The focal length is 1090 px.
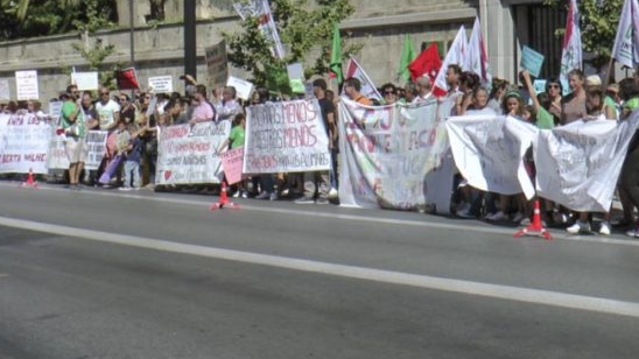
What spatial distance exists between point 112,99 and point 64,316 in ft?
49.1

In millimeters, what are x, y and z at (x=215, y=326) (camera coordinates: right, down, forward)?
(-693, 985, 7428)

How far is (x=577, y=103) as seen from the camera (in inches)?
490

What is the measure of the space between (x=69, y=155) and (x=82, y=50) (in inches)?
638

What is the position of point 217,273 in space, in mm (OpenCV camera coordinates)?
(-882, 814, 9629)

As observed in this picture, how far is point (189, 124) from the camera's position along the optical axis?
61.6 feet

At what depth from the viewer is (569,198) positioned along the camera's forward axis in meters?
11.9

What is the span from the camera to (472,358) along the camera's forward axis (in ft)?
20.5

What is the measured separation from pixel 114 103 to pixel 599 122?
12.8 metres

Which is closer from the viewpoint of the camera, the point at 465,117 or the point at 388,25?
the point at 465,117

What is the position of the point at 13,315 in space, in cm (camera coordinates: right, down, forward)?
(-223, 99, 825)

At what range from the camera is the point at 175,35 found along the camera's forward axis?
112 ft

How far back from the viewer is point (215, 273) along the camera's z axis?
963 cm

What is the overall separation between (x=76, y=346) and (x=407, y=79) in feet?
46.5

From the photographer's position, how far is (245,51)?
918 inches

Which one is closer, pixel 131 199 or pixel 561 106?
pixel 561 106

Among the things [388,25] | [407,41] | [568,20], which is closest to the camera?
[568,20]

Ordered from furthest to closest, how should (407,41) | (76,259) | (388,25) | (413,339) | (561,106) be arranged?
(388,25) → (407,41) → (561,106) → (76,259) → (413,339)

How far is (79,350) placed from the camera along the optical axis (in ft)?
23.1

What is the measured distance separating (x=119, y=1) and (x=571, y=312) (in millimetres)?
38777

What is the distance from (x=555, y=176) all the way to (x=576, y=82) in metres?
1.21

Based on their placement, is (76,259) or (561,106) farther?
(561,106)

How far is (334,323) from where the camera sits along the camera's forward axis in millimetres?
7355
